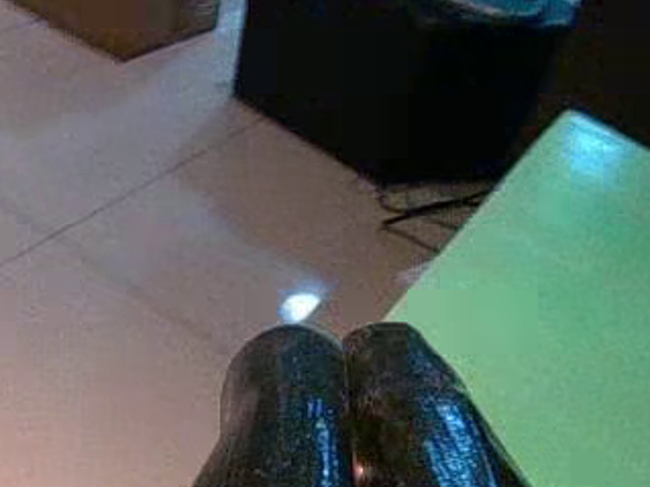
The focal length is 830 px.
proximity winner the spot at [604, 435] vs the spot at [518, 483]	the spot at [518, 483]
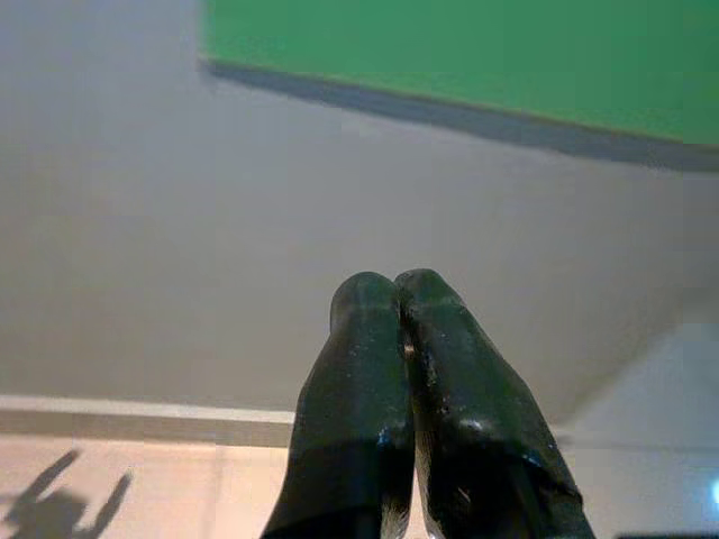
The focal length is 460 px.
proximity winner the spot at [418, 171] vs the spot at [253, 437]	the spot at [418, 171]
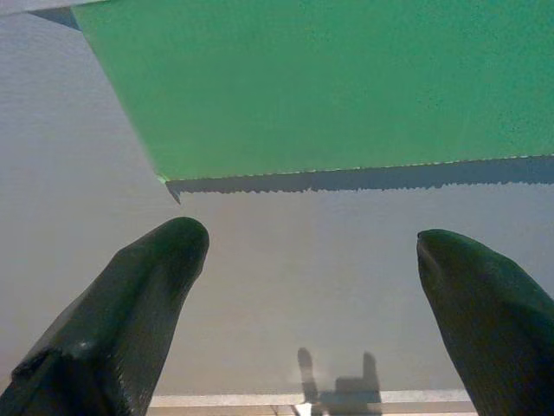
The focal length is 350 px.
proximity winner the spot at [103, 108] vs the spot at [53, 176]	the spot at [103, 108]
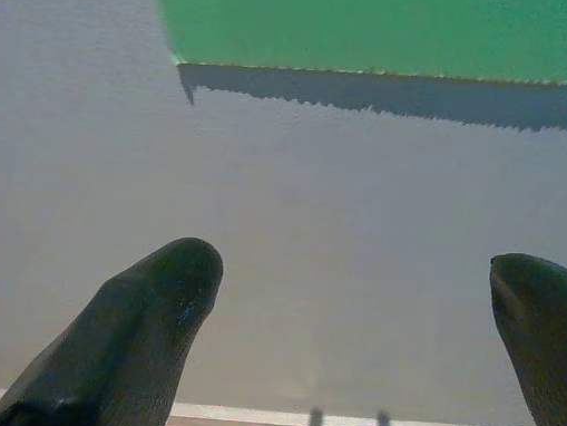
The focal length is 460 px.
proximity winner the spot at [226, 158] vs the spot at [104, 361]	the spot at [104, 361]
